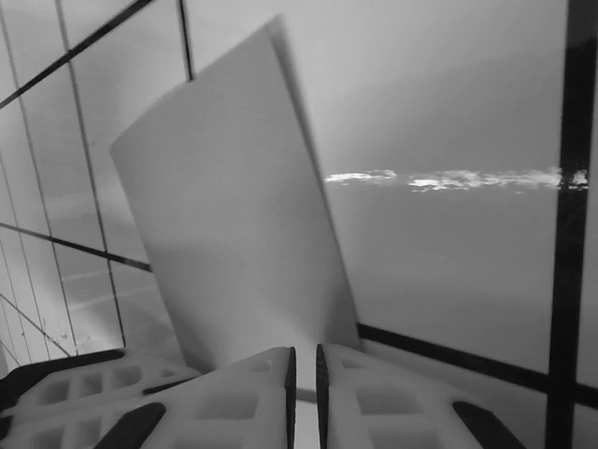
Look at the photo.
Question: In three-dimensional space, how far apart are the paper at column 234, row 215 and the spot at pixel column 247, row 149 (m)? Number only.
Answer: 0.02

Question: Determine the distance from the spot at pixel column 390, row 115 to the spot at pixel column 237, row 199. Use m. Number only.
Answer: 0.05

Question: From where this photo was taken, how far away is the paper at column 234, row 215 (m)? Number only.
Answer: 0.12

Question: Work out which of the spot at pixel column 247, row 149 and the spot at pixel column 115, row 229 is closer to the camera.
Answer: spot at pixel column 247, row 149

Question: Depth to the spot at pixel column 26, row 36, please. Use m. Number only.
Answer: 0.21

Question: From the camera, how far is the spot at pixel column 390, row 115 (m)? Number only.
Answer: 0.08

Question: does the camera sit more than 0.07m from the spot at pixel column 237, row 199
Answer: yep

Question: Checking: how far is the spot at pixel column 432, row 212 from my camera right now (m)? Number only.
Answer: 0.07

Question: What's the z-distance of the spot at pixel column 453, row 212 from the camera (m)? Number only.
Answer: 0.07

